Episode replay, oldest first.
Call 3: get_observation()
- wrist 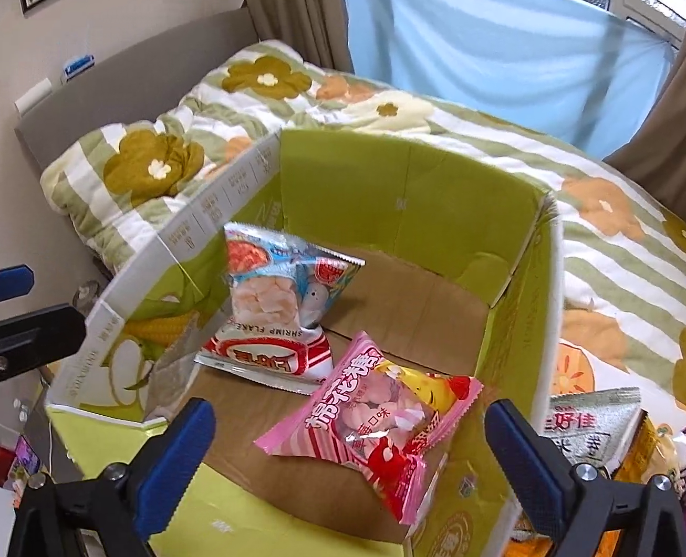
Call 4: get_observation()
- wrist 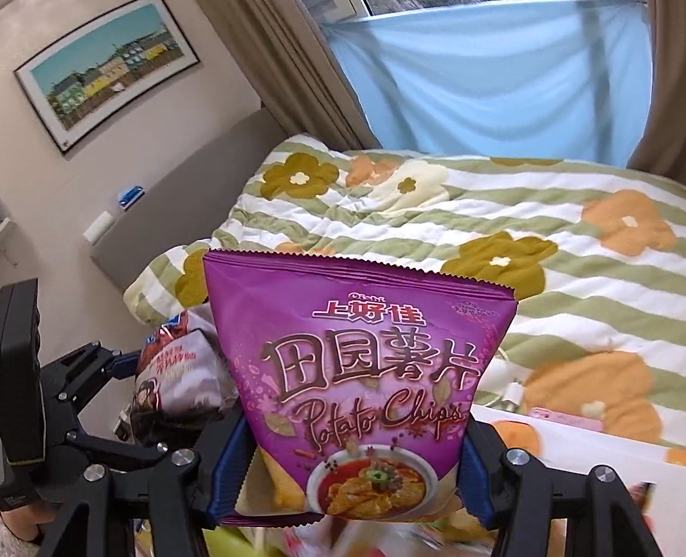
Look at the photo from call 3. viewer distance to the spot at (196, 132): 789 millimetres.
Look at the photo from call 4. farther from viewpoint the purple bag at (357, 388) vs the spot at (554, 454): The spot at (554, 454).
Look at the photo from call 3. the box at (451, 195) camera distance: 259 millimetres.
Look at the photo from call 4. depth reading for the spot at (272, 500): 88 millimetres.
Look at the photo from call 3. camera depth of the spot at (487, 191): 239 millimetres.
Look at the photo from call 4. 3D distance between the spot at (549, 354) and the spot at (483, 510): 538 millimetres.
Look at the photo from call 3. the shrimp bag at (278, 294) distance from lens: 219 millimetres.
